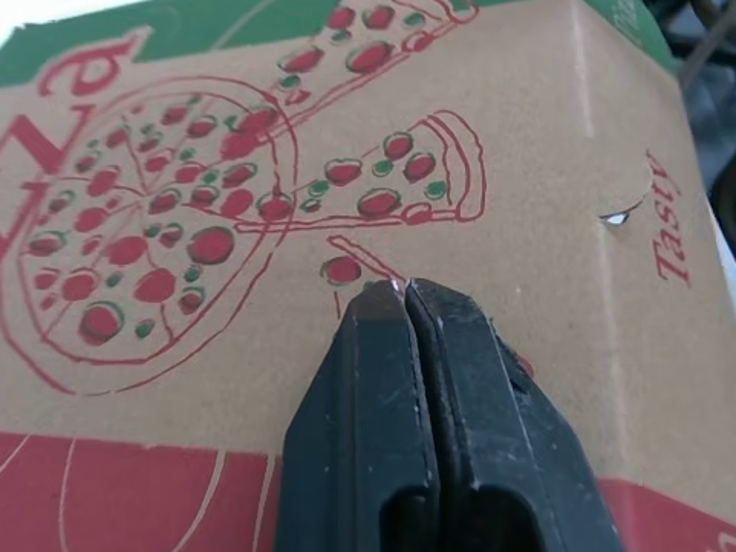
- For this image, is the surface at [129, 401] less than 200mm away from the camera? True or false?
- True
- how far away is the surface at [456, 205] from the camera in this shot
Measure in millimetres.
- Approximately 114mm.
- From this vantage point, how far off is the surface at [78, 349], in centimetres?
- Maybe 11.9cm.
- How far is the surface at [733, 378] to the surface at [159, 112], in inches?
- approx 5.7in
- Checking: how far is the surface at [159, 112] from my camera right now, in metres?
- 0.160m or so.
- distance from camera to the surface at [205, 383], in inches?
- I'd estimate 4.2in.
